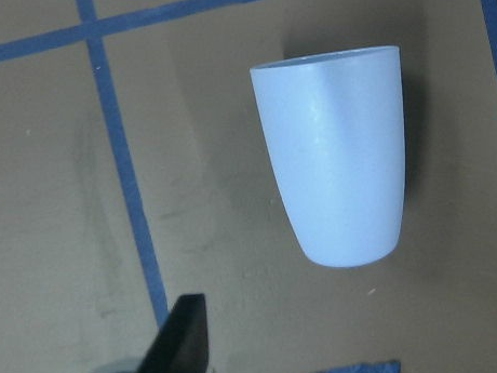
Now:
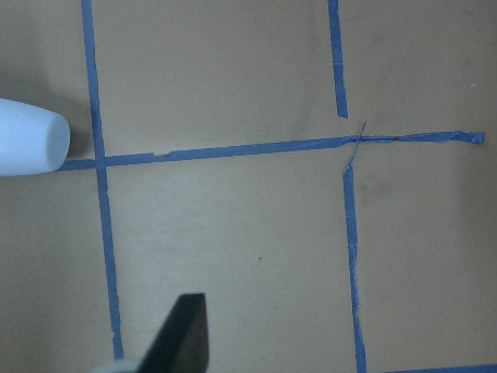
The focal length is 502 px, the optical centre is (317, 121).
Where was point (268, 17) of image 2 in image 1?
[34, 235]
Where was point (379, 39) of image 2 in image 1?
[216, 243]
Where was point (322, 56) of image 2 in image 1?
[130, 283]
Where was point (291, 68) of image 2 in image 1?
[84, 309]
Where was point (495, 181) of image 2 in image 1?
out of view
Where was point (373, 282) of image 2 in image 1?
out of view
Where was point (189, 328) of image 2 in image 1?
on the gripper
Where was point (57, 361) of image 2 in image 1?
out of view
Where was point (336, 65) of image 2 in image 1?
[155, 293]
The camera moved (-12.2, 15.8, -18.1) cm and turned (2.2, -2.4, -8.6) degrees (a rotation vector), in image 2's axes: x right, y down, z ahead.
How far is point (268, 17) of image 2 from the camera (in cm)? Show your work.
In image 1: (34, 235)
Lens distortion: small
Corrected for the turn = (34, 235) rotated by (-2.2, 2.4, 8.6) degrees = (44, 211)
Parallax in x = 44 - 268 = -224 px
Pixels from centre = 44 - 317 = -273 px
Depth = (focal length * move right - pixels from centre * move ahead) / parallax = (502 * (-12.2) - (-273) * (-18.1)) / (-224) = (-6124.4 - 4941.3) / (-224) = -11065.7 / (-224) = 49.4 cm
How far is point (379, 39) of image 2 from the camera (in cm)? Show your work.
In image 1: (216, 243)
Lens distortion: small
Corrected for the turn = (216, 243) rotated by (-2.2, 2.4, 8.6) degrees = (218, 247)
Parallax in y = 247 - 39 = 208 px
Pixels from centre = 247 - 121 = 126 px
Depth = (focal length * move down - pixels from centre * move ahead) / parallax = (502 * 15.8 - 126 * (-18.1)) / 208 = (7931.6 - (-2280.6)) / 208 = 10212.2 / 208 = 49.1 cm
